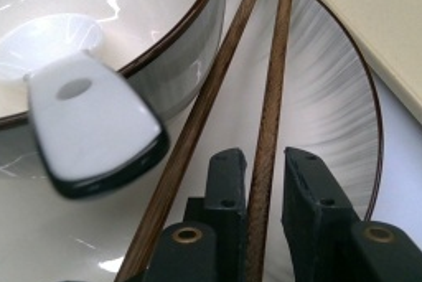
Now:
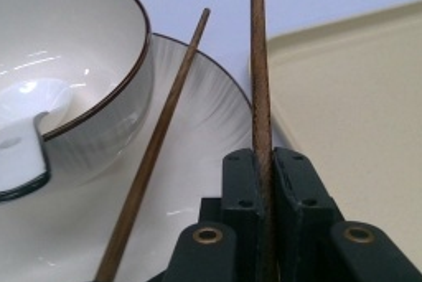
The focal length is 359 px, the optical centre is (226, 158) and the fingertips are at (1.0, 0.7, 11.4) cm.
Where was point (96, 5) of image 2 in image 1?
out of view
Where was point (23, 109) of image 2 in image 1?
[40, 56]
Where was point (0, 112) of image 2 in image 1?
[10, 62]
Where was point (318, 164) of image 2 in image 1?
[421, 95]
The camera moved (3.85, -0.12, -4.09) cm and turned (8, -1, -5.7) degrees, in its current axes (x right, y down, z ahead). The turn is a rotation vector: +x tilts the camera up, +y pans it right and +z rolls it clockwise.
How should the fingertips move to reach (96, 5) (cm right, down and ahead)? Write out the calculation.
Same point in image 1: out of view, so can't triangulate
Estimated depth: about 17.6 cm
Right of the camera = (x - centre x) * depth / focal length = (96 - 226) * 17.6 / 359 = -6.4 cm
Down from the camera = (y - centre y) * depth / focal length = (5 - 158) * 17.6 / 359 = -7.5 cm
Offset = (right, down, depth) - fingertips = (-6.4, -7.5, 17.6) - (1.0, 0.7, 11.4) = (-7.4, -8.2, 6.2) cm
Would closing now pinch that exact spot? no
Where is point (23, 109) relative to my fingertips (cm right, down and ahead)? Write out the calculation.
Same point in image 1: (40, 56)
Lens distortion: small
Without the rotation = (40, 56) rotated by (-8, 1, 5.7) degrees = (62, 92)
Disparity in x = 62 - 23 = 39 px
Pixels from centre = 62 - 226 = -164 px
Depth = (focal length * move right - pixels from centre * move ahead) / disparity = (359 * 3.85 - (-164) * (-4.09)) / 39 = (1382.15 - 670.76) / 39 = 711.39 / 39 = 18.2 cm
Right of the camera = (x - centre x) * depth / focal length = (23 - 226) * 18.2 / 359 = -10.3 cm
Down from the camera = (y - centre y) * depth / focal length = (109 - 158) * 18.2 / 359 = -2.5 cm
Offset = (right, down, depth) - fingertips = (-10.3, -2.5, 18.2) - (1.0, 0.7, 11.4) = (-11.3, -3.2, 6.8) cm
Would closing now pinch that exact spot? no
